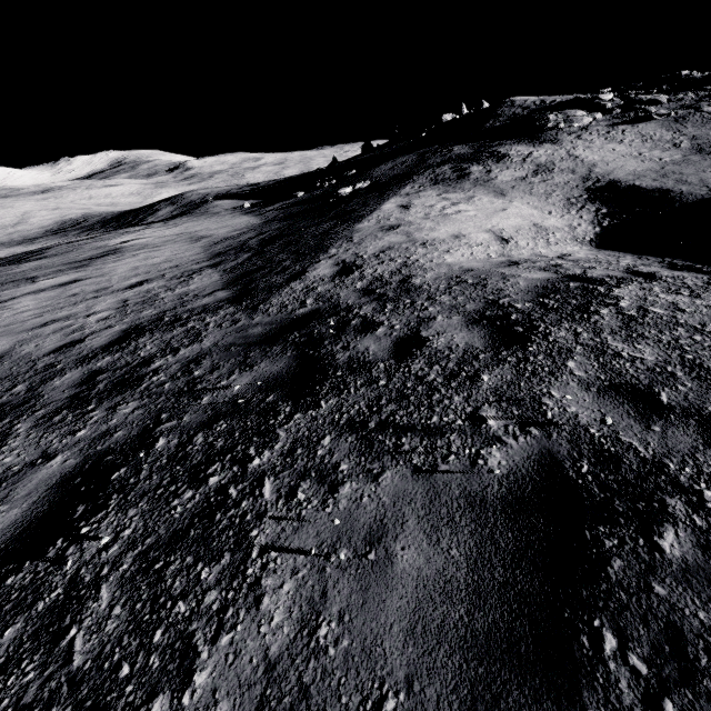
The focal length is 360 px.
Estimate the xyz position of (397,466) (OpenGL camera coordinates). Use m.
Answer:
(0.27, -0.72, -2.32)

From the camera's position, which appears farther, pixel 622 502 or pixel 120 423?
pixel 120 423

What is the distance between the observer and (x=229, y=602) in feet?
5.65

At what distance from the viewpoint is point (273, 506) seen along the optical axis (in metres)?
2.21

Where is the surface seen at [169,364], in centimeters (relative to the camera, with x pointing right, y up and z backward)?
(-241, -12, -461)

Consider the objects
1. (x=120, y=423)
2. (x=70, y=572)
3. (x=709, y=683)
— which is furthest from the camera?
(x=120, y=423)

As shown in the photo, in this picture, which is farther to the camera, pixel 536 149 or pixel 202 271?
pixel 536 149

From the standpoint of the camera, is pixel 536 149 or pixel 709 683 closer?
pixel 709 683

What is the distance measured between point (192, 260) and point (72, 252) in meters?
7.82

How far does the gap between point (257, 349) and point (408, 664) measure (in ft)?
12.2

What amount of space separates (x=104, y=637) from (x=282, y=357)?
2.85 metres

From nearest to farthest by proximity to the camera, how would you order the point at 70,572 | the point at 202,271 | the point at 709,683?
the point at 709,683, the point at 70,572, the point at 202,271

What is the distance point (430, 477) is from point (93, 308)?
28.2 feet

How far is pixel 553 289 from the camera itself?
4.66 meters

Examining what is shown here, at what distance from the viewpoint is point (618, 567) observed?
5.11 feet

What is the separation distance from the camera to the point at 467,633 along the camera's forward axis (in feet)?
4.71

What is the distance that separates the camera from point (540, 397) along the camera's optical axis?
2701 millimetres

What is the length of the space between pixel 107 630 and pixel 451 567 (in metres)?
1.68

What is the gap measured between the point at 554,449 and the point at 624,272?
4718 mm

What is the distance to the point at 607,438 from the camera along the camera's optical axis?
7.31 feet

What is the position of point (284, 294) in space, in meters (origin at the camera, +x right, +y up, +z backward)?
(-1.28, 1.09, -6.43)

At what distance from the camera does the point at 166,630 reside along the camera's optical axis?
1661 mm

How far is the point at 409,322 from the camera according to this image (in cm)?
446
